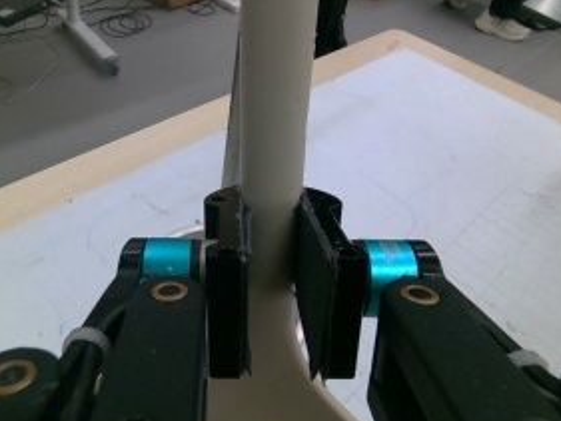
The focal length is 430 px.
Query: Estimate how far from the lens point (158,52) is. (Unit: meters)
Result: around 1.852 meters
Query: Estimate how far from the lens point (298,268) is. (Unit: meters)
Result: around 0.103 meters
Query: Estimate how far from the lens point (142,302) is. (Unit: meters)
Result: around 0.066 meters
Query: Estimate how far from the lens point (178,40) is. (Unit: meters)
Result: around 1.953 meters
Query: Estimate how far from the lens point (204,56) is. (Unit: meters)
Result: around 1.890 meters
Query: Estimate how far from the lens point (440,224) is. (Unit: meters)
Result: around 0.460 meters
